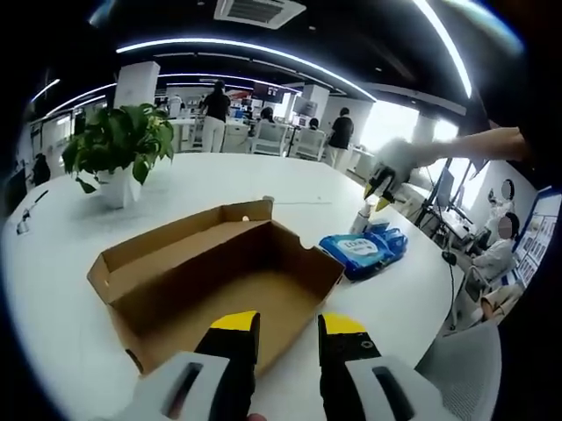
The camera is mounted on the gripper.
When point (259, 74) and point (280, 302) are compared by camera distance, the farther is point (259, 74).
The vector from the open box at (211, 281) to point (404, 98) has a length of 519 centimeters.
Checking the open box at (211, 281) against point (228, 110), the farther from the camera turns out to be point (228, 110).
The camera sees point (202, 141) at a depth of 227 centimeters.
